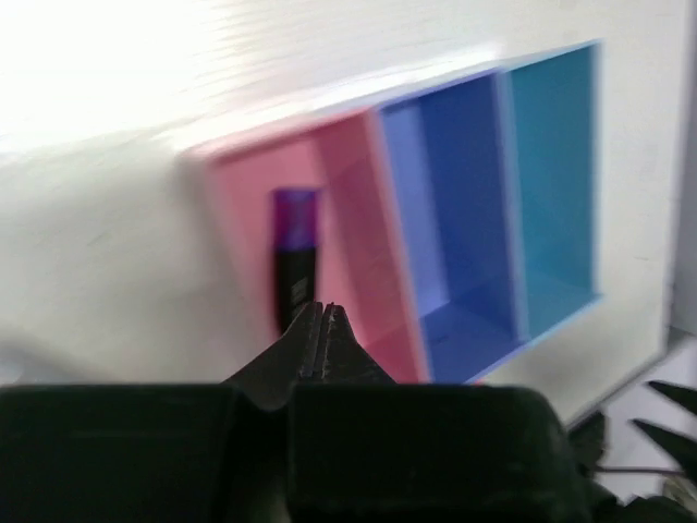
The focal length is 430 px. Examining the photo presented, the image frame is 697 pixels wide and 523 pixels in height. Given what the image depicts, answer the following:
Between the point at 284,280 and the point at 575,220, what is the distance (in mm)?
199

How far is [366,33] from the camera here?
9.55 inches

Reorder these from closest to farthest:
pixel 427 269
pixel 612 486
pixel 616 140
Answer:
pixel 427 269 < pixel 616 140 < pixel 612 486

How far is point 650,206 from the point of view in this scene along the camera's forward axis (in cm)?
42.5

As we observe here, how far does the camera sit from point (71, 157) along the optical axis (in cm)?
19.4

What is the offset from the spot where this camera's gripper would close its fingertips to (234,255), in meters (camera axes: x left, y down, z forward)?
(0.054, -0.022, 0.091)

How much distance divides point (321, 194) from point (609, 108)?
0.28m

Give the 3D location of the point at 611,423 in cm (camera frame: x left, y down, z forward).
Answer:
(-32.6, 18.9, 50.8)

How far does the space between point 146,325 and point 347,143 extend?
143 millimetres

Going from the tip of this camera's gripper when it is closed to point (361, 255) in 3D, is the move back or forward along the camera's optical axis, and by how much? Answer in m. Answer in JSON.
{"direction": "forward", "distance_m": 0.101}

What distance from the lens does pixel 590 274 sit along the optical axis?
0.960 feet

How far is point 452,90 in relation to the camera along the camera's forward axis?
235mm

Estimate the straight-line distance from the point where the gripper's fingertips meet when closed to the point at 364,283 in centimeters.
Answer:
11.9

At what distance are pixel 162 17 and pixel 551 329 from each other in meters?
0.28

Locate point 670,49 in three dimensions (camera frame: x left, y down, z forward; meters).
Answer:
(-0.290, -0.190, 0.373)

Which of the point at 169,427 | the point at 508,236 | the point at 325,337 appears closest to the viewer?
the point at 169,427

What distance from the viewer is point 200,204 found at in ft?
0.74

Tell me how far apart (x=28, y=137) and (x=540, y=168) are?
0.974 ft

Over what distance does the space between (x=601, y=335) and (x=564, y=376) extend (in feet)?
0.21

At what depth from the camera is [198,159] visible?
0.22 meters

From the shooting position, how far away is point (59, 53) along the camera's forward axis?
7.17 inches

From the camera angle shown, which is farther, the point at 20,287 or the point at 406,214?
the point at 406,214

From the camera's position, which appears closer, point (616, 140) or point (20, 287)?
point (20, 287)

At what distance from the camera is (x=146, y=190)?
0.694ft

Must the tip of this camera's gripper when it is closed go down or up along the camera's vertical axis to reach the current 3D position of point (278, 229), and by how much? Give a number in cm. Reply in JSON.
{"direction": "up", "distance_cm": 3.7}

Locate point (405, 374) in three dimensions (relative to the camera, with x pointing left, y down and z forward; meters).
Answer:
(-0.041, 0.068, 0.267)

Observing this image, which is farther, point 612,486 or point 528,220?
point 612,486
